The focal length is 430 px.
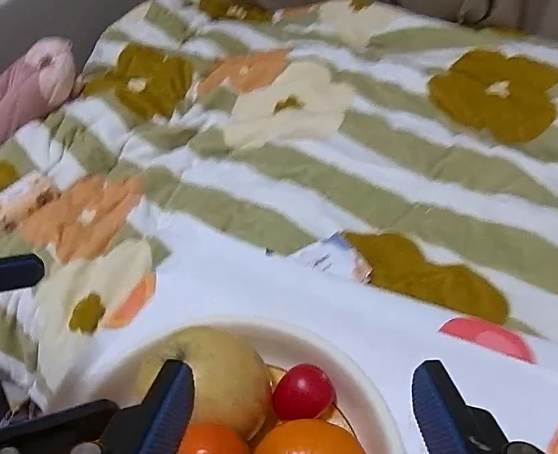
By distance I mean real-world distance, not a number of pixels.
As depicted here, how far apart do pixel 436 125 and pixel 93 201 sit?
63.8cm

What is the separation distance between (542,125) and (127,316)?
64.6 cm

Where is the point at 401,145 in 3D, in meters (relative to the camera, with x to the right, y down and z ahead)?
(0.193, -0.132, 0.650)

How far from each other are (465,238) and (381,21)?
0.68 metres

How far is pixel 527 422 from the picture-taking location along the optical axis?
7.49 inches

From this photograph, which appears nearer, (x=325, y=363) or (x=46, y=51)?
(x=325, y=363)

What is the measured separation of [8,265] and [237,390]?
130 millimetres

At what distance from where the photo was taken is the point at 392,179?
0.62 m

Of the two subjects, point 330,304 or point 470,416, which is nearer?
point 470,416

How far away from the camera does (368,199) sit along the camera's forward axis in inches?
24.14

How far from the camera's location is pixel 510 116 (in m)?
0.62

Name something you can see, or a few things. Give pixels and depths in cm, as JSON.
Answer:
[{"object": "yellow apple", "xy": [222, 376], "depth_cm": 19.1}, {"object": "green-striped flowered quilt", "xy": [436, 174], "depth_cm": 60.9}, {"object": "pink plush", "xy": [14, 98], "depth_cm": 80.2}, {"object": "white bowl", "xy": [383, 444], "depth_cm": 17.8}, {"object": "red cherry tomato", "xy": [303, 391], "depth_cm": 20.7}]

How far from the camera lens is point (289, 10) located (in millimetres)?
1235

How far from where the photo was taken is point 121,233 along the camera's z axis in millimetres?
681

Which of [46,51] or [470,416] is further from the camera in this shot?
[46,51]

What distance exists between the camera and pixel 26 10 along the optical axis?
920 millimetres

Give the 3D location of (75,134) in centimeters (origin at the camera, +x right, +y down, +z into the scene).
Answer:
(-43.5, -20.3, 82.5)

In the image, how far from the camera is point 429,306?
0.28 m
